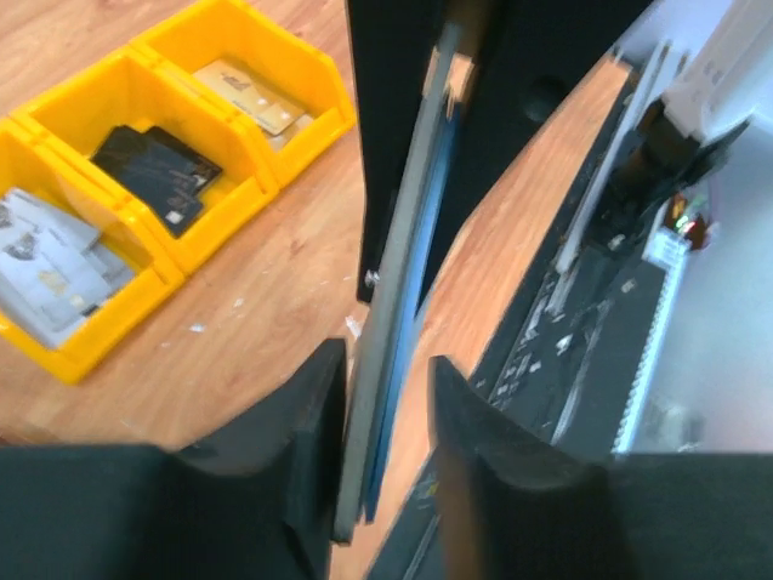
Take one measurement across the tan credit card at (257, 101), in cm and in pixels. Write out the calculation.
Actual size: about 11.2 cm
Opposite edges: (206, 66), (290, 124)
Size in the image = sqrt((290 - 206)^2 + (124 - 66)^2) = 102 px
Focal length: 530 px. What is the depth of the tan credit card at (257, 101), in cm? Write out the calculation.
Depth = focal length * actual size / size in the image = 530 * 11.2 / 102 = 58.2 cm
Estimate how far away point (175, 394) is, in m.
0.420
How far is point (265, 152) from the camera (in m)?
0.468
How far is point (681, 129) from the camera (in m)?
0.491
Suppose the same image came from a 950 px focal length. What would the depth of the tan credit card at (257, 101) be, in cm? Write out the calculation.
Depth = focal length * actual size / size in the image = 950 * 11.2 / 102 = 104.3 cm
